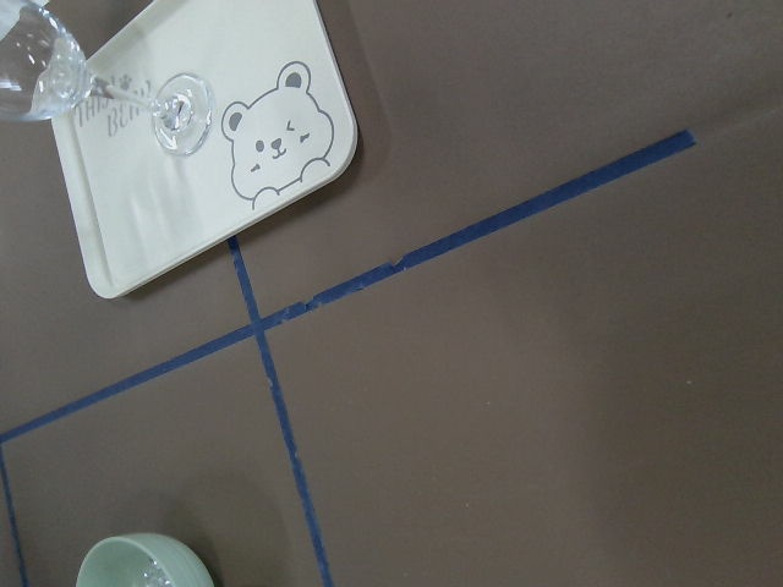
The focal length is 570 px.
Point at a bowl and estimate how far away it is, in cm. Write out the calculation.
Location: (118, 561)
Endpoints: (83, 560), (200, 560)
Size in pixels = 200 - 83 = 117 px
Real size ~ 10.0 cm
Depth = focal length * real size / size in pixels = 570 * 10.0 / 117 = 48.7 cm
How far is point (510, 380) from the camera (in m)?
0.353
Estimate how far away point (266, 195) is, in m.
0.442
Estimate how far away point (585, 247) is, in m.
0.332
